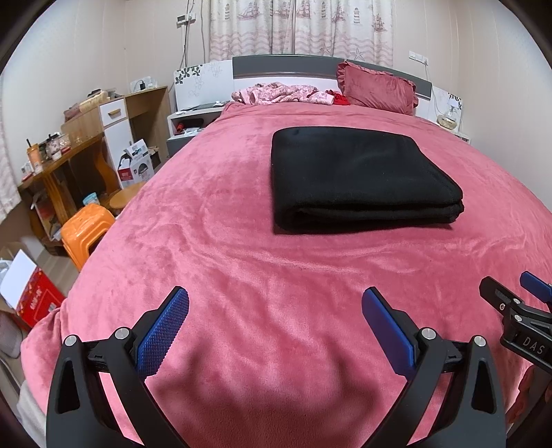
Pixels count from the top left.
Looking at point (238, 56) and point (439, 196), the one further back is point (238, 56).
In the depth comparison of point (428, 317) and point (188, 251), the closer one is point (428, 317).
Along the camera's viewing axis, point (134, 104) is 1.21 metres out.
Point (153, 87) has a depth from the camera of 1.39 metres.
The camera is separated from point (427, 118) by 1.51 metres.
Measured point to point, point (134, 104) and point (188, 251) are 1.77 metres apart.
